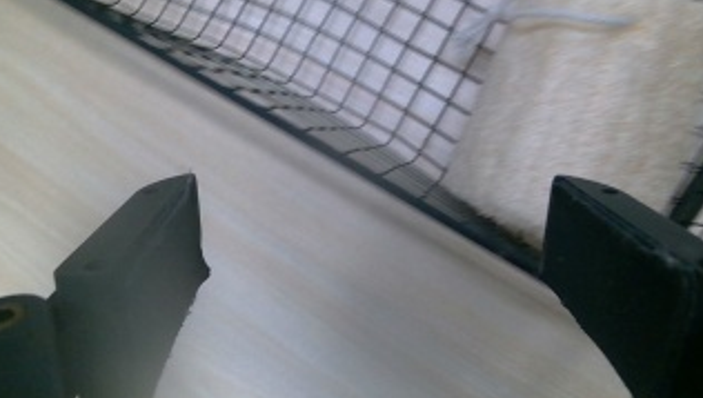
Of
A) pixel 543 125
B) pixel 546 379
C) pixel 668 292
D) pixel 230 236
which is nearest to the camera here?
pixel 668 292

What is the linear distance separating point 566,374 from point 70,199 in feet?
0.81

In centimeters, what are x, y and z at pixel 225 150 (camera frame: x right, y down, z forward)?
(-5.9, -2.3, 22.5)

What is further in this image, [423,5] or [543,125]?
[423,5]

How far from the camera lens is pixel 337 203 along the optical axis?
21.3cm

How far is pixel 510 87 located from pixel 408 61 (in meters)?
0.07

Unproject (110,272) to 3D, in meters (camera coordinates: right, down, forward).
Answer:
(-0.032, 0.010, 0.063)

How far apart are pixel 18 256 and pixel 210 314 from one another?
11.9cm

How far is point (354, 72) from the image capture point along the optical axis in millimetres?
210

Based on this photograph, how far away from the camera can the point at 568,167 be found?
131 millimetres

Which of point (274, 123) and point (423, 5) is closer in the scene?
point (274, 123)

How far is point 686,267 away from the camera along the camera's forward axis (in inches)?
2.54

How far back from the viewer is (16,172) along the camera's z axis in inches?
10.01

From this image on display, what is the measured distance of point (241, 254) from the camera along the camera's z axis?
0.736ft

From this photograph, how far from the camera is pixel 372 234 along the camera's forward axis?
0.689 ft

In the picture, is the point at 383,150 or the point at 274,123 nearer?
the point at 274,123

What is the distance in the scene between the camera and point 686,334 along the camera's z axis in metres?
0.07

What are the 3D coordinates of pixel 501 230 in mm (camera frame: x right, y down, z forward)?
(43, 9, 141)

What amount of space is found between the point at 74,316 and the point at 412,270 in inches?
6.19

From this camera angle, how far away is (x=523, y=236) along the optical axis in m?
0.14

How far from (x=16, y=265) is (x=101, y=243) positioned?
0.776 feet

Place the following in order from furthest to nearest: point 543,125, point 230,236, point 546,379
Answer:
1. point 230,236
2. point 546,379
3. point 543,125

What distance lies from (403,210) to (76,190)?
17.0 centimetres
